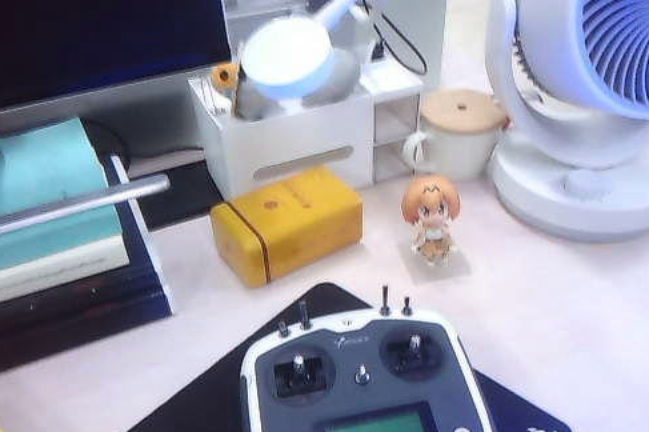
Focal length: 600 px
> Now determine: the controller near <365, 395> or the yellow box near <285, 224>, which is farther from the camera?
yellow box
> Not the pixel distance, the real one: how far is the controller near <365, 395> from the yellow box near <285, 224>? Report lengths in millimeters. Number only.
208
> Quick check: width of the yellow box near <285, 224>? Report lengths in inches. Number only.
3.6
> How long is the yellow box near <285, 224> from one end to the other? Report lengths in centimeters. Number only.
15.1
